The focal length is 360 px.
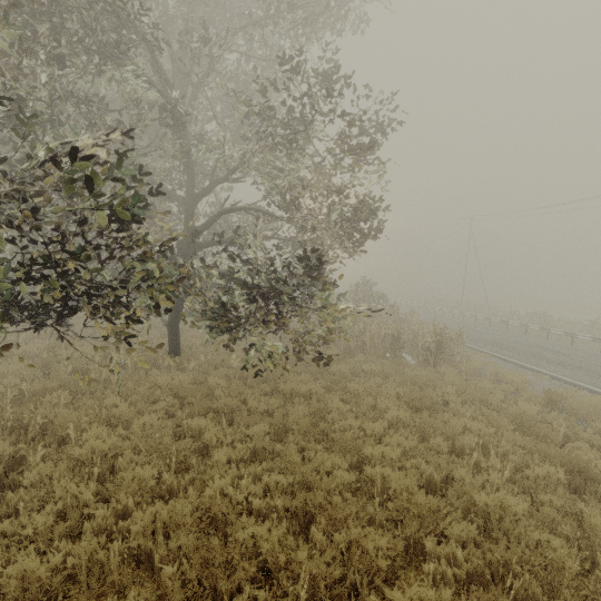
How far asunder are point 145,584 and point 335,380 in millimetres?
7508

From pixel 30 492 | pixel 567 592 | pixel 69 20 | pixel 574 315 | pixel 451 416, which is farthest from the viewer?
pixel 574 315

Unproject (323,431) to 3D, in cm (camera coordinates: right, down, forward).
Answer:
(50, 290, 782)

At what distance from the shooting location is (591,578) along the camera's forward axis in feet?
12.3

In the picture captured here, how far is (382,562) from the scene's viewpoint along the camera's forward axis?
384 cm

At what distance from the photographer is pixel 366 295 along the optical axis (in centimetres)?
2536

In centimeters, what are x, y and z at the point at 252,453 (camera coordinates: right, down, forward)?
(-92, 292, 674)

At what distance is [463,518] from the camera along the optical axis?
17.2ft

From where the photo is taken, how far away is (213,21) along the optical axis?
12917 millimetres

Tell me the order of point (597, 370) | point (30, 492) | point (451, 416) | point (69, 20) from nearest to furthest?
point (30, 492) → point (69, 20) → point (451, 416) → point (597, 370)

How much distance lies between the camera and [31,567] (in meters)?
3.38

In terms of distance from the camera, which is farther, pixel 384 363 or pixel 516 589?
pixel 384 363

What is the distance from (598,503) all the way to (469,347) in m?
14.5

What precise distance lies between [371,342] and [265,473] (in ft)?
32.2

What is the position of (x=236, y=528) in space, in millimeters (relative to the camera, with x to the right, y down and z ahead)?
(-823, 2934, 4543)

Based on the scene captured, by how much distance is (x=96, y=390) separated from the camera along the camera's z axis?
30.0 ft

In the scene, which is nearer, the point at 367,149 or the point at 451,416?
the point at 367,149

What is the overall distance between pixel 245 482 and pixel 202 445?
129 cm

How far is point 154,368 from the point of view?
10.8 metres

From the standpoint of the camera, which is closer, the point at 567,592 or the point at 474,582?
the point at 567,592

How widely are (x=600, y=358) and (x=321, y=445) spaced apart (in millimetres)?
17706

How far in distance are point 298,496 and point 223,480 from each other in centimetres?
109

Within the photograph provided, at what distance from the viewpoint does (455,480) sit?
5753mm
